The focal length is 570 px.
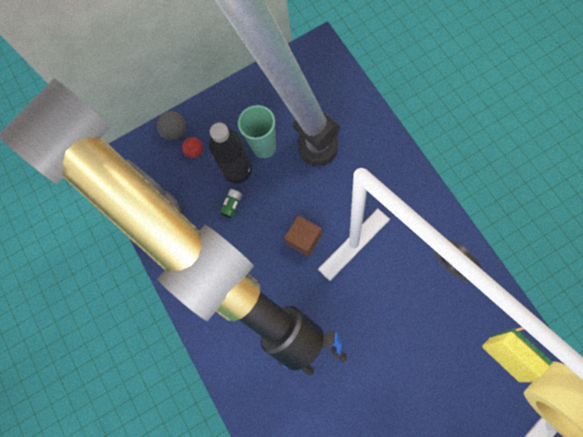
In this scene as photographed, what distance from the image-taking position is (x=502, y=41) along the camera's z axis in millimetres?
2018

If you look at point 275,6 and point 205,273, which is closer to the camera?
point 205,273

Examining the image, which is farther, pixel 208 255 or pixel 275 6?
pixel 275 6

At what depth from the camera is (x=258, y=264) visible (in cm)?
106.5

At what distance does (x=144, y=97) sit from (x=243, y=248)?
0.618 m

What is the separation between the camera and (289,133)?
3.721ft

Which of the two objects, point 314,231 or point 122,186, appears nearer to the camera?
point 122,186

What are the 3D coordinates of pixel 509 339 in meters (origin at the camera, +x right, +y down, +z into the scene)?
(0.266, 0.147, 0.695)

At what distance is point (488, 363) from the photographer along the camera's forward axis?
3.227 feet

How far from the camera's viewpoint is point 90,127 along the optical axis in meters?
0.677

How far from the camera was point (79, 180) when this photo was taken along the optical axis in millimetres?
683

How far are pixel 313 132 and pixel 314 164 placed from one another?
125 mm

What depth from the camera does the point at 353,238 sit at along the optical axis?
97.4 centimetres

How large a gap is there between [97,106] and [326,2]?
1.076 m

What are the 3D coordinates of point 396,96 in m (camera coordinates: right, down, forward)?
(0.365, -0.426, 1.991)

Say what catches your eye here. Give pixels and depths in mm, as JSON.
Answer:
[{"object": "ball", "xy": [171, 126], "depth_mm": 1101}, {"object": "bottle", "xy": [229, 153], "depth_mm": 987}, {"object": "cup", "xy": [258, 127], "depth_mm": 1095}]

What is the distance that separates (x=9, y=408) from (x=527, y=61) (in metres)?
2.071

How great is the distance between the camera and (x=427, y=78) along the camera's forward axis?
2.001 m
